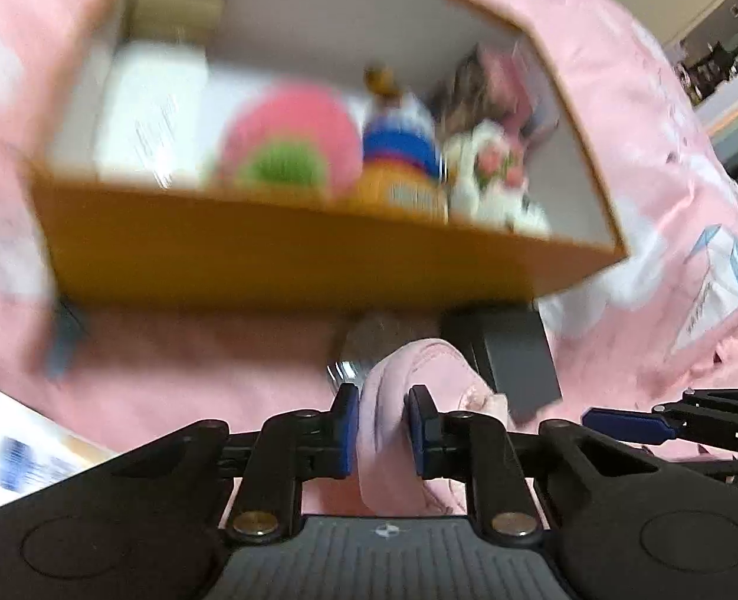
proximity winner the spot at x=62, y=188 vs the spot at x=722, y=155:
The spot at x=62, y=188.
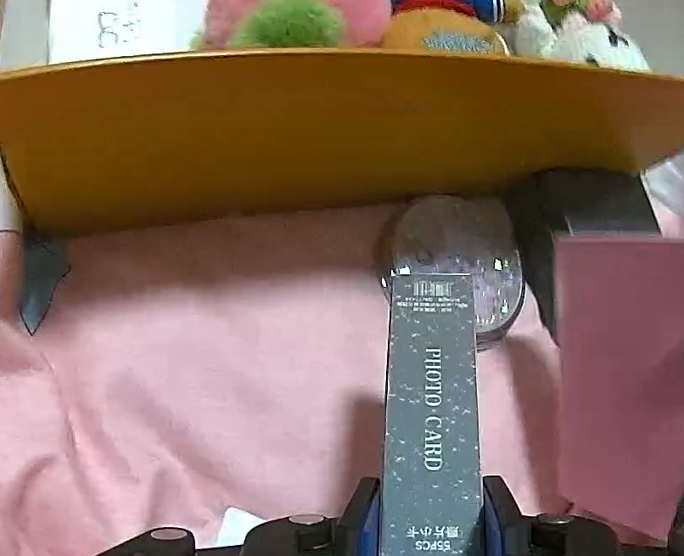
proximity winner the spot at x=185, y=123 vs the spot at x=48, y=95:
The spot at x=48, y=95.
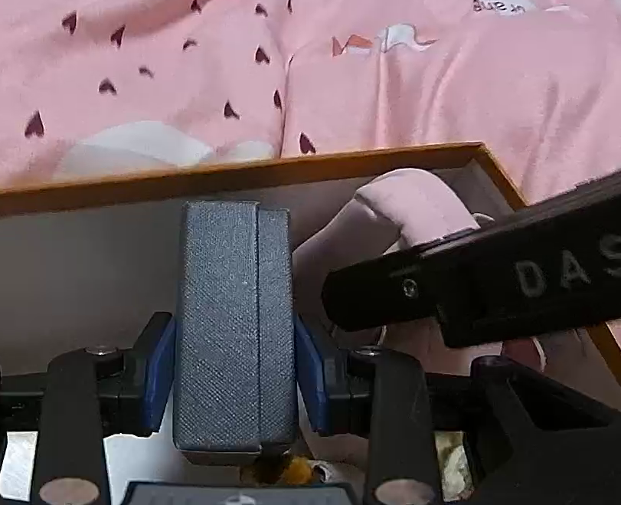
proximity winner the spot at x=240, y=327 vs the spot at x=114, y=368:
The spot at x=114, y=368.
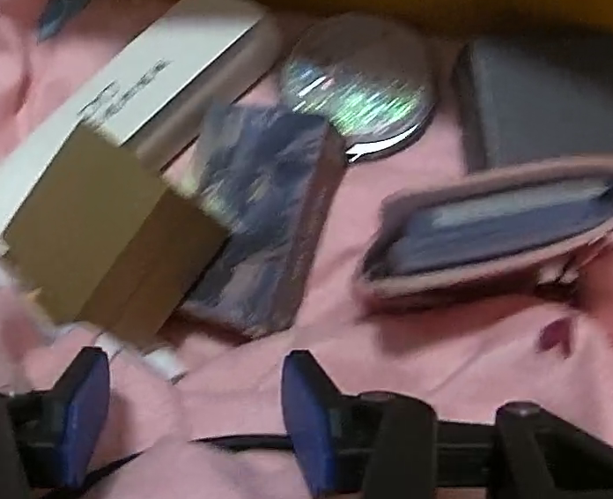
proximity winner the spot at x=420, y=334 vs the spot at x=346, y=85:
The spot at x=420, y=334.
